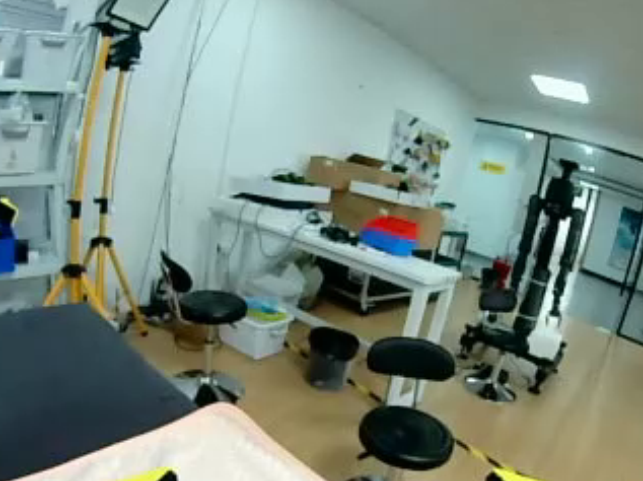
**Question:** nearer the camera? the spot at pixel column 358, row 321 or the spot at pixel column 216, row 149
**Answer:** the spot at pixel column 216, row 149

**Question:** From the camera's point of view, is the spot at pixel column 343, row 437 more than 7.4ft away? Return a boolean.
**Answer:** false

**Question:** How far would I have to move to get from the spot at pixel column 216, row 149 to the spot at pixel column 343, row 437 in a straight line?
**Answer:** 6.0ft

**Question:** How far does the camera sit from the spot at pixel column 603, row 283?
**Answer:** 11.9ft

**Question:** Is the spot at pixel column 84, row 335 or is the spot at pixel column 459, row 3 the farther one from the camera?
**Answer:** the spot at pixel column 459, row 3

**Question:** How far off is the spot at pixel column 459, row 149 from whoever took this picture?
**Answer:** 15.0ft

